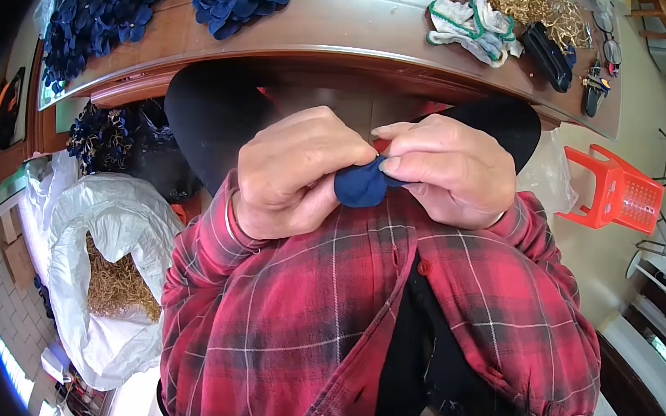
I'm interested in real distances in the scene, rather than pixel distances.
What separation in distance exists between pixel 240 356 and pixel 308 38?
0.305 m

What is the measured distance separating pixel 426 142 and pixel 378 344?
112mm

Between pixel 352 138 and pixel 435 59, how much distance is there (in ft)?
0.700

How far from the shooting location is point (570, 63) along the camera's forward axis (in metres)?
0.227

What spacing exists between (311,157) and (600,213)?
126.2 centimetres

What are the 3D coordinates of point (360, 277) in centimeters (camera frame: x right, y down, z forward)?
(1.6, 4.3, 15.5)

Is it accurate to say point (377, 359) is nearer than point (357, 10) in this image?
Yes

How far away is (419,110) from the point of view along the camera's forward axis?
74.9 centimetres

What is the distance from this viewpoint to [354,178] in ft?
0.505

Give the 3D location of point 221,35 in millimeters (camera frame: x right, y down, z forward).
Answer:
(-133, -192, 220)

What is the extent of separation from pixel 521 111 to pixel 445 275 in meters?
0.405

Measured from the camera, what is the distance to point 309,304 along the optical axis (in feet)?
0.499

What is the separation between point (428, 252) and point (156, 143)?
787 millimetres

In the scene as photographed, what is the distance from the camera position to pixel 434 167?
0.125 m

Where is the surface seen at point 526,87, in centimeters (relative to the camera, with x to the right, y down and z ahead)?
(27.3, -18.0, 26.2)

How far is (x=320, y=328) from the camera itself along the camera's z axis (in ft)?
0.468

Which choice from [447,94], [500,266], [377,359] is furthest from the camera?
[447,94]

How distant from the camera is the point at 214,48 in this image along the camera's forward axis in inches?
9.05

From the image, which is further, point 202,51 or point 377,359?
point 202,51

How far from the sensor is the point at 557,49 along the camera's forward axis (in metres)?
0.207

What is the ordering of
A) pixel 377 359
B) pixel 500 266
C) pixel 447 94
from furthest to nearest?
pixel 447 94
pixel 500 266
pixel 377 359

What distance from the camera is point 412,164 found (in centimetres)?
13.4

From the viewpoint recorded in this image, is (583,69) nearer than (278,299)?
No
